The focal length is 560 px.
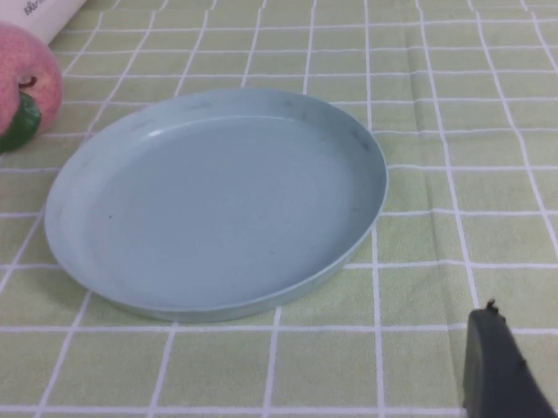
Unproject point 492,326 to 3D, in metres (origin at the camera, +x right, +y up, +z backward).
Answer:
(0.038, -0.021, -0.097)

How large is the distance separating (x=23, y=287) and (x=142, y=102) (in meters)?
0.177

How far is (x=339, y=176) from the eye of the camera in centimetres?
33.9

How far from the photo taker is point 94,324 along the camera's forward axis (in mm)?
281

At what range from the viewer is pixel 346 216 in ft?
1.025

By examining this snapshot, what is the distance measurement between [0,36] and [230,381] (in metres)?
0.258

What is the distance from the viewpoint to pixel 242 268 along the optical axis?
293mm

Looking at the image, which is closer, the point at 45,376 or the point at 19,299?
the point at 45,376

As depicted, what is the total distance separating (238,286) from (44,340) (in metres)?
0.093

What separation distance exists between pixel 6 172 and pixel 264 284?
202mm

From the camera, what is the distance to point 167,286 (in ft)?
0.950

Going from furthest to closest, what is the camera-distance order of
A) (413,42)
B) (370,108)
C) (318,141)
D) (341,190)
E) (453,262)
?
(413,42), (370,108), (318,141), (341,190), (453,262)

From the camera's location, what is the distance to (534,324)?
0.253 m

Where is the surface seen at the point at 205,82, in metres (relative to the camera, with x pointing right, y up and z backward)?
(-0.057, 0.098, -0.446)

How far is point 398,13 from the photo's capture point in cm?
50.8

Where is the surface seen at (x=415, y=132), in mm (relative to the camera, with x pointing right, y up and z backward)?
(92, 52, -373)

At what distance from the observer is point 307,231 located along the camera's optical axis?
1.012 ft

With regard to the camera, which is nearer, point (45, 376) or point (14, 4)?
point (45, 376)

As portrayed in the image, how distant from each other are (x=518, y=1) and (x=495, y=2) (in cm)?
2.1

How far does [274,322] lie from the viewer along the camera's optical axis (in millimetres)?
269

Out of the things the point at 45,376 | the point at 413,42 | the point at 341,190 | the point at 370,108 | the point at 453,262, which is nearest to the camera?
the point at 45,376

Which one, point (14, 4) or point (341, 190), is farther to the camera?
point (14, 4)

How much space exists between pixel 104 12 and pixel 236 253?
36.0 cm
